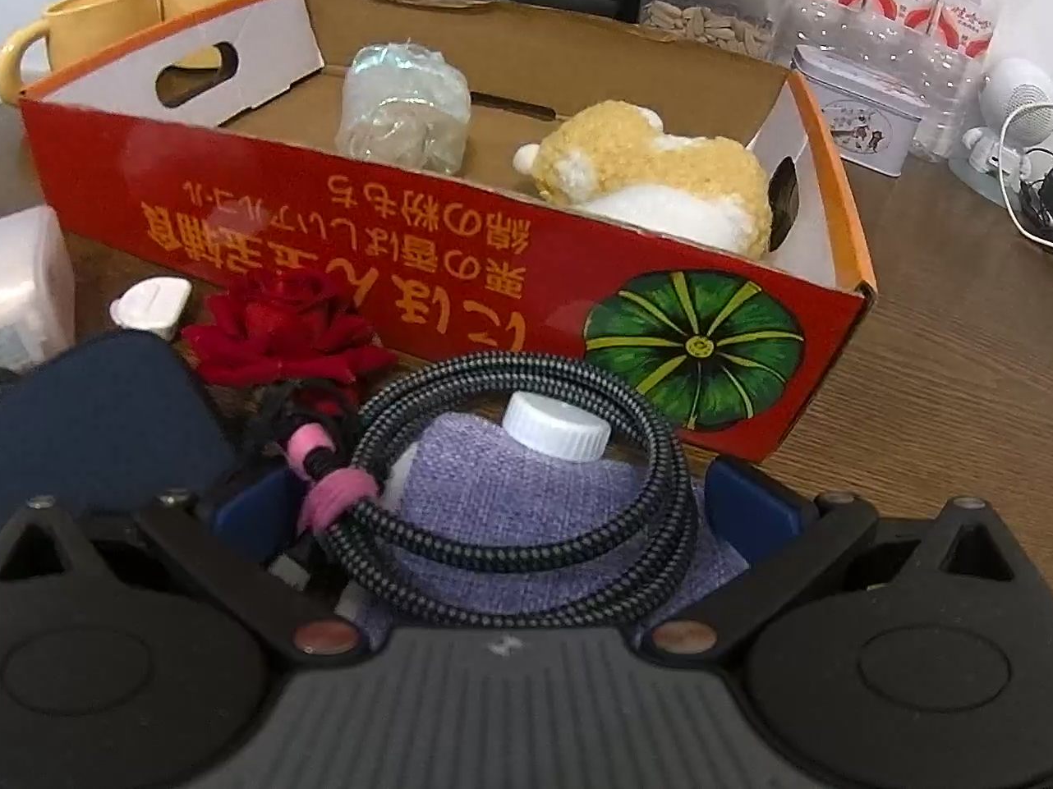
Identify the one closer to the camera: the yellow-and-white plush toy at [671, 181] or the dark blue case at [80, 427].
1. the yellow-and-white plush toy
2. the dark blue case
2. the dark blue case
Length of the white cap at [555, 420]?
28 millimeters.
What's the camera depth reading for the tin at [860, 116]?
1. 378 millimeters
2. 646 millimeters
1. 378 millimeters
